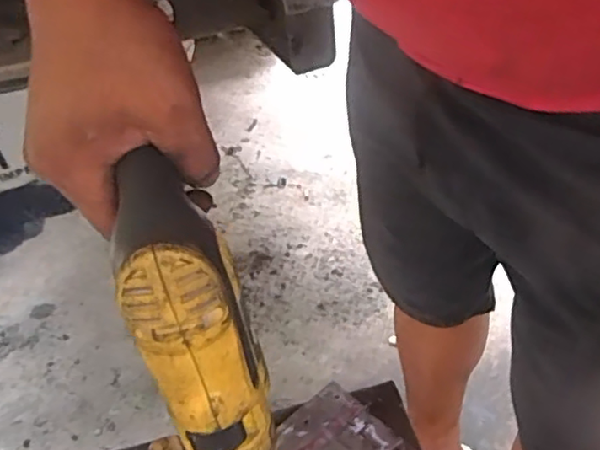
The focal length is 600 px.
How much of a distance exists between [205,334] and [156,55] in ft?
0.444

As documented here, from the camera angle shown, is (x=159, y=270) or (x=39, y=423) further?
(x=39, y=423)

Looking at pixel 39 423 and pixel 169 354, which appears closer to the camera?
pixel 169 354

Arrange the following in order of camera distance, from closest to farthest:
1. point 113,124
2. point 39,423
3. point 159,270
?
point 159,270
point 113,124
point 39,423

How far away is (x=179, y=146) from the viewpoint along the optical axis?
323mm

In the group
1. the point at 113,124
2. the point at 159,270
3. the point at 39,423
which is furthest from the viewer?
the point at 39,423

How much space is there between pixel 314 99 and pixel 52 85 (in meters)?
1.490

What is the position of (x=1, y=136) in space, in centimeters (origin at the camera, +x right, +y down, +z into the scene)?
(-38.3, -10.8, 87.0)

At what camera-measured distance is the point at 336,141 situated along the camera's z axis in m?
1.764

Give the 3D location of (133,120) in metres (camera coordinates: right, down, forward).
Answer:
(-0.080, -0.049, 0.321)

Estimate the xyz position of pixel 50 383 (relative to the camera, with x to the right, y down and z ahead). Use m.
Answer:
(-0.474, 0.315, 1.206)

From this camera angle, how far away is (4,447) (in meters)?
1.103

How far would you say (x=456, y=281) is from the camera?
0.651 meters

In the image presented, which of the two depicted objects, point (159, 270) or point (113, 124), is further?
point (113, 124)

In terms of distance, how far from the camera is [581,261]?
1.395 feet

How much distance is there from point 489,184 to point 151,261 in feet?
0.970

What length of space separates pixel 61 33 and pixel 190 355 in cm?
16.2

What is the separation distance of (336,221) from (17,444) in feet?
2.725

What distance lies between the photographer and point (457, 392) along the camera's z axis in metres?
0.841

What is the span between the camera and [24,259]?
4.923ft

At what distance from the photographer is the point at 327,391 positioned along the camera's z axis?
55.7 centimetres

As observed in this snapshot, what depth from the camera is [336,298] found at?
4.372 feet

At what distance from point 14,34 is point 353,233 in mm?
868
